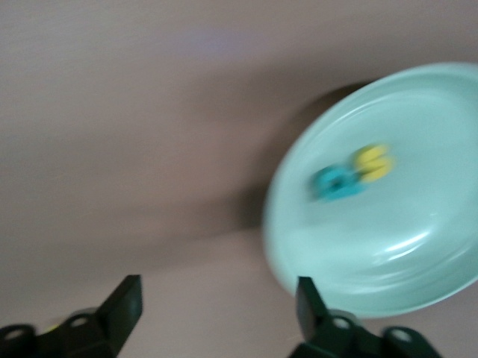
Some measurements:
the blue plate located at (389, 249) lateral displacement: Right by 5.4 inches.
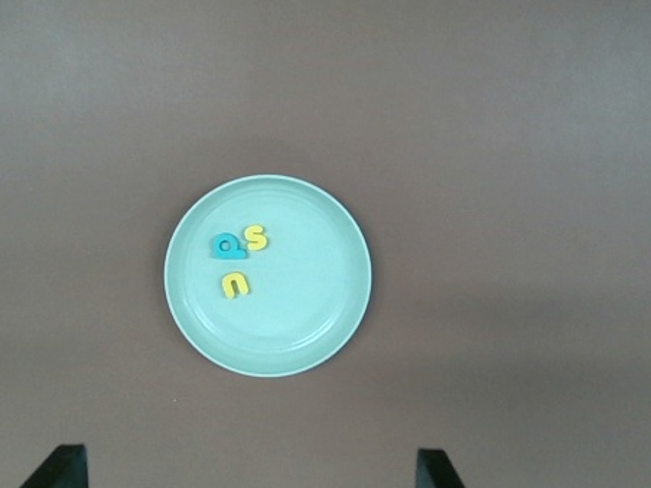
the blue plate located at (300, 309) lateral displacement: Right by 0.9 inches.
